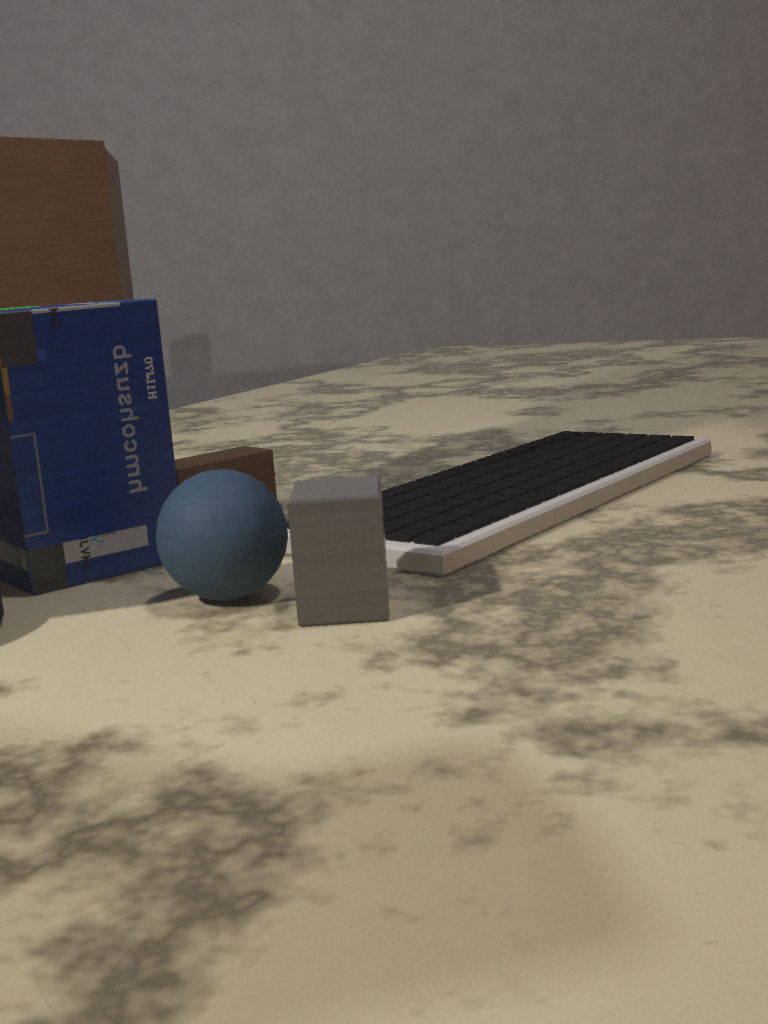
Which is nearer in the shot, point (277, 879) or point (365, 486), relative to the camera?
point (277, 879)

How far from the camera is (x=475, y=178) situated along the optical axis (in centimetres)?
407.4

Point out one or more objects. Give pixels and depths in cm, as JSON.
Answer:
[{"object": "ball", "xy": [221, 534], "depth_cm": 55.6}]

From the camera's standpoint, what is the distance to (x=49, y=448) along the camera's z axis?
2.034 ft

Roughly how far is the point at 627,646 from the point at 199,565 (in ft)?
0.684

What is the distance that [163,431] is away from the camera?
660mm

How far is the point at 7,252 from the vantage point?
1.400 metres

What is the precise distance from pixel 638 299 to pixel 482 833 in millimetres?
4112

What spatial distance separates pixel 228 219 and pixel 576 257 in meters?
1.254

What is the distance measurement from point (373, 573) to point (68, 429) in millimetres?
203

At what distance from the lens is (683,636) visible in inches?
19.30

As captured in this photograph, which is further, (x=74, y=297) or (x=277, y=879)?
(x=74, y=297)

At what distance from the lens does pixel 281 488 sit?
0.875 metres

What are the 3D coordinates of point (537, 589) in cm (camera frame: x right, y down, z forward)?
(7.6, 3.8, 57.2)

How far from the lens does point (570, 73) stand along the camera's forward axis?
4.048 m

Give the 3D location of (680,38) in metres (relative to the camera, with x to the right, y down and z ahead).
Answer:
(1.048, -1.673, 4.079)

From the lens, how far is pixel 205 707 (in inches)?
17.70

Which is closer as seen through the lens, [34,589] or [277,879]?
[277,879]
